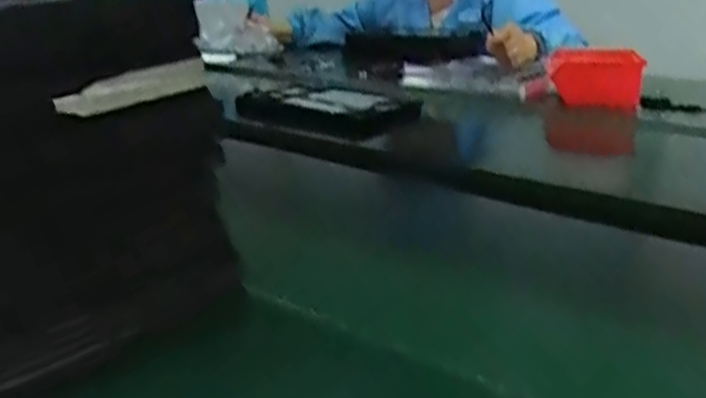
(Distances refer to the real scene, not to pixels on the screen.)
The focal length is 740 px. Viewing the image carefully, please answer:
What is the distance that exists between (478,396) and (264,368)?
7.45 inches

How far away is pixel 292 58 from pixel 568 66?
0.662 m

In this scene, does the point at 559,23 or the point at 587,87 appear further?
the point at 559,23

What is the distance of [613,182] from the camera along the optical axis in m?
1.069

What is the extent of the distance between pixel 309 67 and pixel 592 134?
0.600m

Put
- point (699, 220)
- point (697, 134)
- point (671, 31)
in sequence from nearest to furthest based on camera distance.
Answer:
point (699, 220) → point (697, 134) → point (671, 31)

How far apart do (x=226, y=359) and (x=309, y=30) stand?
1.357m

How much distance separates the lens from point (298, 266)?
797mm

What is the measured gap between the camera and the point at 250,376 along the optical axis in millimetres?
514

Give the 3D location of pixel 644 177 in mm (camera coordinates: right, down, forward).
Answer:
(416, -30, 1049)

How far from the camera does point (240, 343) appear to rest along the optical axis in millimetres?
490

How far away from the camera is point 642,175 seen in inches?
41.35

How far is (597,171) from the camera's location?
1072 mm

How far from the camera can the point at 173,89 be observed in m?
0.373

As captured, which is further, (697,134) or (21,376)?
(697,134)

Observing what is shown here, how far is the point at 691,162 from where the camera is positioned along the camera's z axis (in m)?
1.008

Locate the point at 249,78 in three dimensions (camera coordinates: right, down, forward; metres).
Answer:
(-0.192, -0.223, 1.368)

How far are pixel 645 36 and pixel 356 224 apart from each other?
110.3cm

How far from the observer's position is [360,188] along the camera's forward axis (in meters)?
0.821

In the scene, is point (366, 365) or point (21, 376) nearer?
point (21, 376)

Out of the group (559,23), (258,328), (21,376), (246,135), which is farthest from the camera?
(559,23)

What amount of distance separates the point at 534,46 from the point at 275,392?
36.11 inches

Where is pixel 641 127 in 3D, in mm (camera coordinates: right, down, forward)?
(406, -101, 1037)
